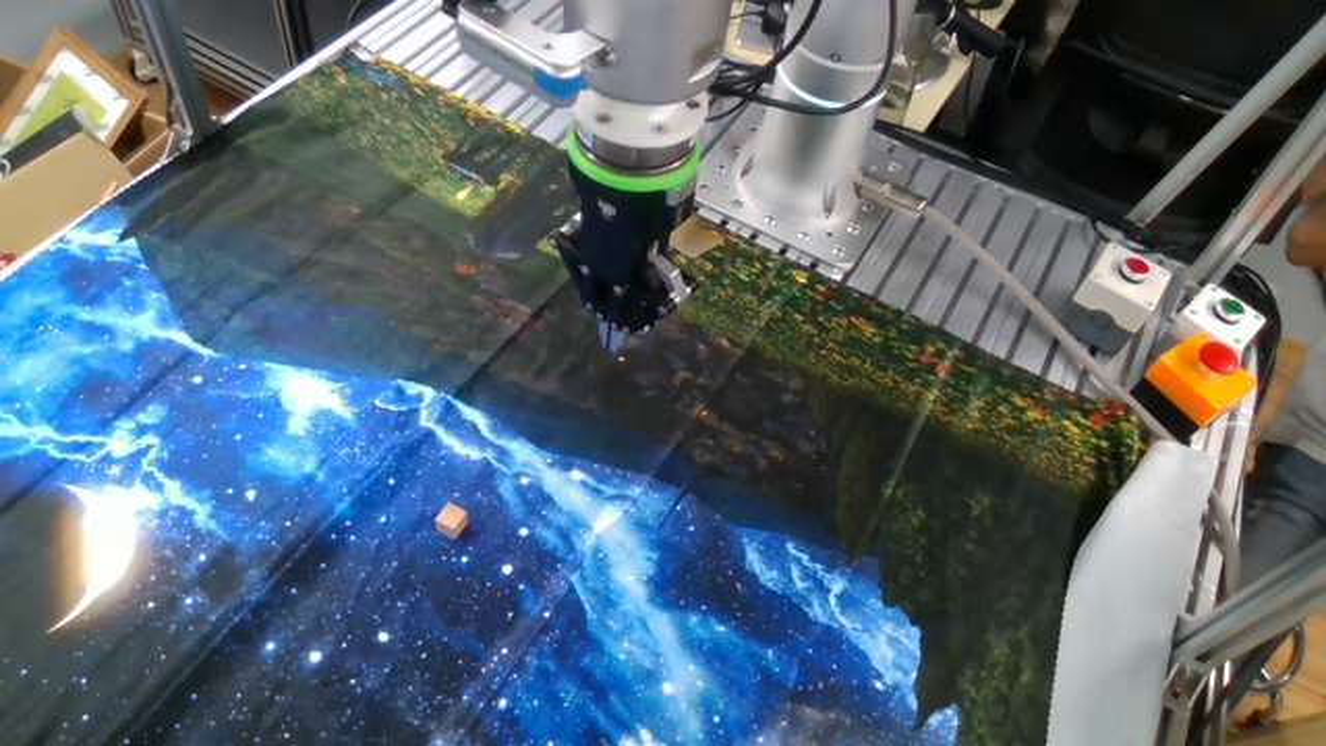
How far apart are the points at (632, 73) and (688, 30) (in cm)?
3.9
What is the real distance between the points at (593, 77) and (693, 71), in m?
0.057
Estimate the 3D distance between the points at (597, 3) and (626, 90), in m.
0.051
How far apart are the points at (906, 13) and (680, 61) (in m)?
0.517
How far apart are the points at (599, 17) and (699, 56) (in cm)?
6.1
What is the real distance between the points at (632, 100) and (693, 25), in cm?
5.5
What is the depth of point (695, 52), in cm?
52.9
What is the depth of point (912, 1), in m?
0.939
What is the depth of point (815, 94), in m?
1.013
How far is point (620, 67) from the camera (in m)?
0.527
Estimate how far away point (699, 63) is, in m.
0.537
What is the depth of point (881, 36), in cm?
95.3
